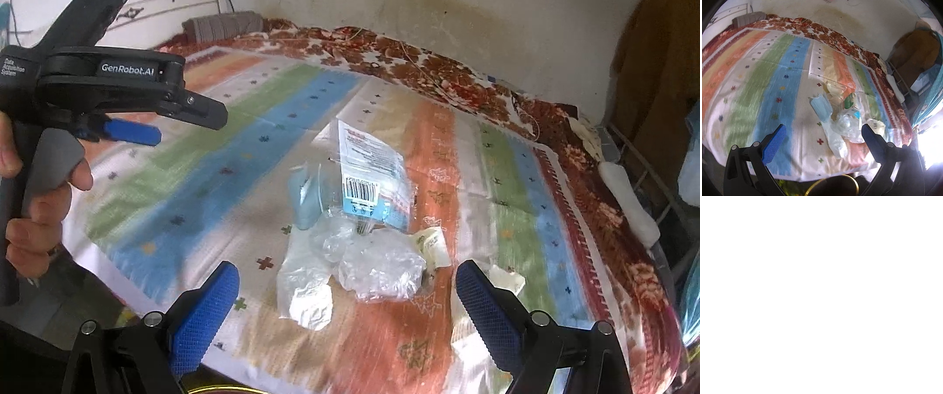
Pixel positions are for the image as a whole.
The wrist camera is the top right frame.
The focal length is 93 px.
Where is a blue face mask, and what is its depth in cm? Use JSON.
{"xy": [820, 108], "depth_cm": 29.0}
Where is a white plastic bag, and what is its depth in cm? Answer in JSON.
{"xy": [836, 145], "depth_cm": 25.5}
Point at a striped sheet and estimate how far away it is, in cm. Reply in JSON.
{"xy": [765, 84], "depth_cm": 28.0}
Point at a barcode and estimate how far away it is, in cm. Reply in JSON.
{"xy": [876, 126], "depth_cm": 35.4}
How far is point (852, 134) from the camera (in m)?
0.264
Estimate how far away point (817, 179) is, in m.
0.215
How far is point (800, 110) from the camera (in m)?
0.293
